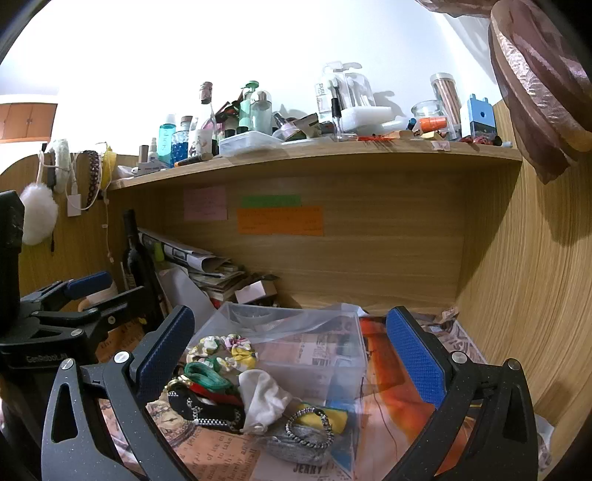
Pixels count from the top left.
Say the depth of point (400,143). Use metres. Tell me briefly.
The z-distance from the camera to point (400,143) is 0.216 metres.
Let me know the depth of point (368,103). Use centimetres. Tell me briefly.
Point (368,103) sits 36.4 centimetres from the camera.
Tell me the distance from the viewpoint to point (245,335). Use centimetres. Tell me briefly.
Along the camera's viewing axis, point (245,335) is 44.6 centimetres out.
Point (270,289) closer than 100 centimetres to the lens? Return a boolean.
True
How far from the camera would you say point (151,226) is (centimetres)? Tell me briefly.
The camera is separated from point (151,226) by 56.0 centimetres.
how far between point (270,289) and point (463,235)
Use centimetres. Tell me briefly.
Measured in 3D, the distance from point (270,289) to point (463,235) is 45.3 centimetres.
